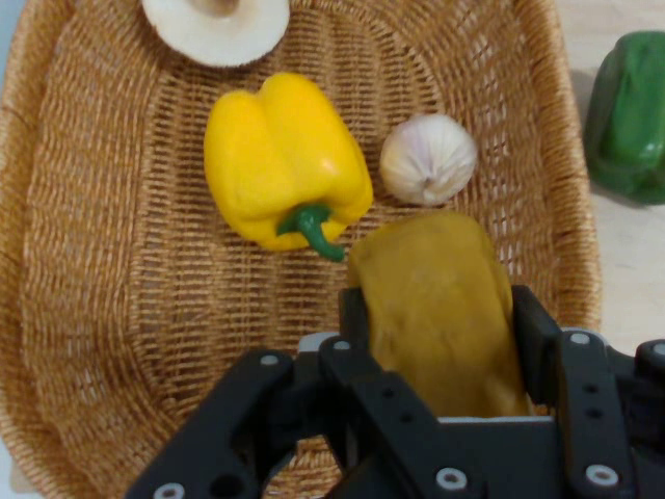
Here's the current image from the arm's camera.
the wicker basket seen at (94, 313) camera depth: 12.4 inches
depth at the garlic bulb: 12.2 inches
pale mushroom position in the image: (216, 23)
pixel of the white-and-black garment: No white-and-black garment in view
